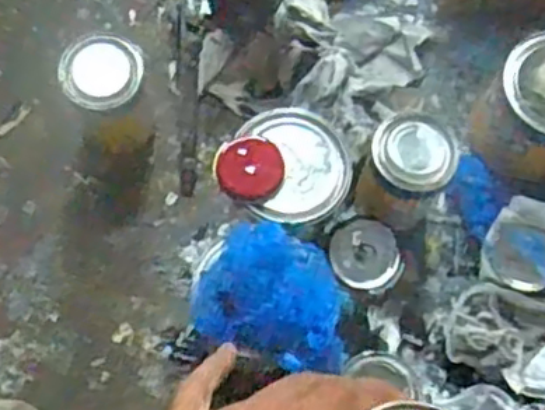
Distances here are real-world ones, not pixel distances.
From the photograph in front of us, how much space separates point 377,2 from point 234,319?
435 millimetres

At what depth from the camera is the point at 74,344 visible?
757 millimetres

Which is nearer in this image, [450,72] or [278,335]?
[278,335]

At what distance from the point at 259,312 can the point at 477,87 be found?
0.388m

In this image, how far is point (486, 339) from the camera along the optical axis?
718mm

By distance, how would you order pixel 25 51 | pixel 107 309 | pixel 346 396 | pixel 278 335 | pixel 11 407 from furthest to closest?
pixel 25 51 > pixel 107 309 > pixel 11 407 > pixel 278 335 > pixel 346 396

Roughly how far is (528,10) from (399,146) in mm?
275

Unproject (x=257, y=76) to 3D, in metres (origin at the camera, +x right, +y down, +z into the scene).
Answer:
(-0.016, -0.135, 0.835)

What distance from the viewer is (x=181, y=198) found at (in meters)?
0.804

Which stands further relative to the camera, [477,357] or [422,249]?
[422,249]

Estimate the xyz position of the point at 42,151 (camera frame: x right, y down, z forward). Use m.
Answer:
(-0.236, -0.055, 0.814)

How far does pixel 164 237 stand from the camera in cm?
79.3

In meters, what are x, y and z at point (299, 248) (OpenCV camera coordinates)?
(0.021, 0.034, 0.635)

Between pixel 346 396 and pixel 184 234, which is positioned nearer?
pixel 346 396

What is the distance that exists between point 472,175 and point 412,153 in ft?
0.411

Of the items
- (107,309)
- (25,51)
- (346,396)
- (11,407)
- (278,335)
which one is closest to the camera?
(346,396)

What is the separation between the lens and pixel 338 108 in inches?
30.14

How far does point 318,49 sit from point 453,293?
0.272 metres

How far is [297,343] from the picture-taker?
0.616m

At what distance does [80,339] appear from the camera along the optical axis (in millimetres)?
760

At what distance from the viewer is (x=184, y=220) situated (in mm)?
798

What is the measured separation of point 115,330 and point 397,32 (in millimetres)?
421

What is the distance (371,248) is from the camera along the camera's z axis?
732 mm
